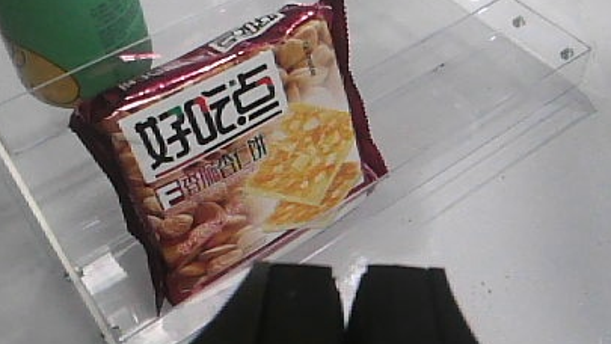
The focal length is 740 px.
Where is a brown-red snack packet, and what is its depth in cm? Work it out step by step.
Location: (236, 147)
Opposite edges: (123, 206), (356, 92)
Size in pixels = sqrt((356 - 123)^2 + (206 - 92)^2) = 259 px
Actual size: about 13.6 cm
Depth = focal length * actual size / size in pixels = 740 * 13.6 / 259 = 38.9 cm
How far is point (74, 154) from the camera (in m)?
0.478
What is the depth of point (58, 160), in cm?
47.5
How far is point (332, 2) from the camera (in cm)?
38.0
